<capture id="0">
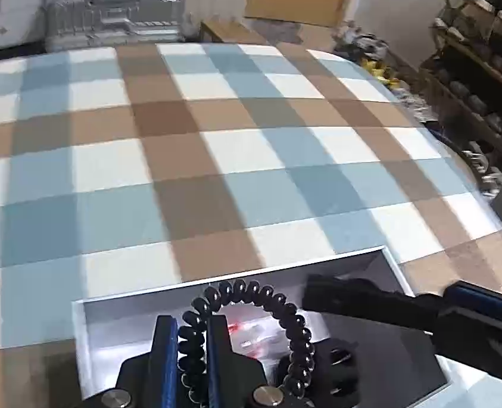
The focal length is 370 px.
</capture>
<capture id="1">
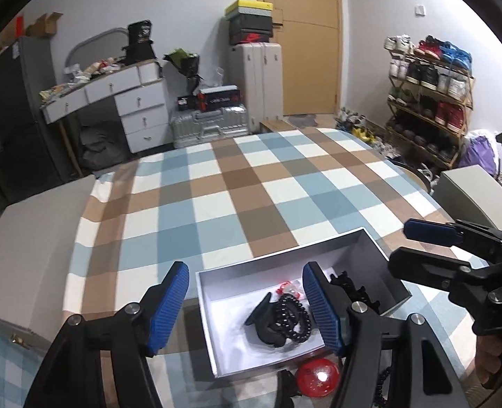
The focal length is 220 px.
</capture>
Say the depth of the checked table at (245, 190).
37.4 centimetres
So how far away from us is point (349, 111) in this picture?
181.8 centimetres
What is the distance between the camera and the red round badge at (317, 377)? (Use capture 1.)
14.2 centimetres
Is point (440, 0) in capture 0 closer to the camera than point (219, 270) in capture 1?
nope
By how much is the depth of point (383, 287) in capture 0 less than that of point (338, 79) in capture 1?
166.0 centimetres
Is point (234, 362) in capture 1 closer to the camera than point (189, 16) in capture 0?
yep
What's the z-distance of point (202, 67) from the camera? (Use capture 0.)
45.9 centimetres
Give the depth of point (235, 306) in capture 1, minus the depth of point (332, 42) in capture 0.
-176.1 centimetres
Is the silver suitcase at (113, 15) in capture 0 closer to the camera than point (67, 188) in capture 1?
nope
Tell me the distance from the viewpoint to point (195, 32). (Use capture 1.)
129.3 centimetres
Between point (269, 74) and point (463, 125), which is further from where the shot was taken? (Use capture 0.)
point (463, 125)
